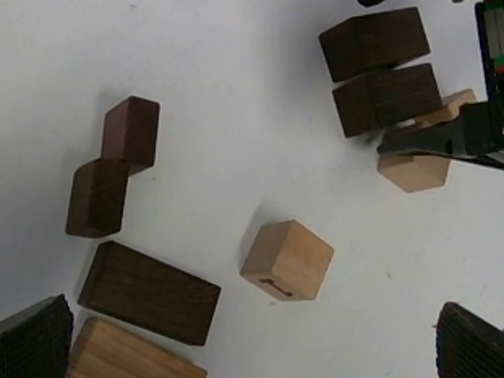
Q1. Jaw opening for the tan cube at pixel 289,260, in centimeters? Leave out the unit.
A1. 4.0

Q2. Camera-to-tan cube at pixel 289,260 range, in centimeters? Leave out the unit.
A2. 30.7

